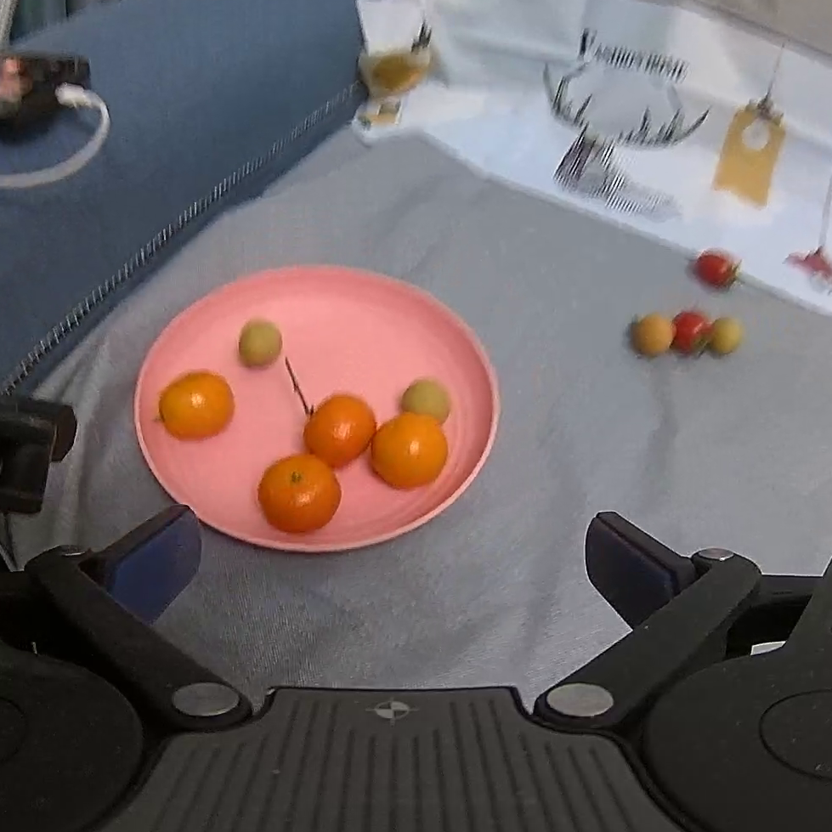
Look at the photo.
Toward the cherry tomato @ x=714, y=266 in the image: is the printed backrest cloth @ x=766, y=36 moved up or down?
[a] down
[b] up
[a] down
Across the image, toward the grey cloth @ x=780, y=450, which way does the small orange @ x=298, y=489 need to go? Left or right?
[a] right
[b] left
[a] right
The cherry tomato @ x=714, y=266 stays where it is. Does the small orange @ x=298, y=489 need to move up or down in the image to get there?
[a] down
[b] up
[b] up
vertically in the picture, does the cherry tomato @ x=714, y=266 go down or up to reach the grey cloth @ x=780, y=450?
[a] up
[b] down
[b] down
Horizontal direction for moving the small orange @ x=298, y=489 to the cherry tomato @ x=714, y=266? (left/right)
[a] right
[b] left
[a] right
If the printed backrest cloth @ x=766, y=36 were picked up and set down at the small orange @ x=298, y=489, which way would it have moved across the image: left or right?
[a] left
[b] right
[a] left
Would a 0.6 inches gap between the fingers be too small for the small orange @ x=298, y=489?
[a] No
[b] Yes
[b] Yes
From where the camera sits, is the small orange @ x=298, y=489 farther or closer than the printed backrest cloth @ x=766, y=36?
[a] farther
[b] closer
[b] closer
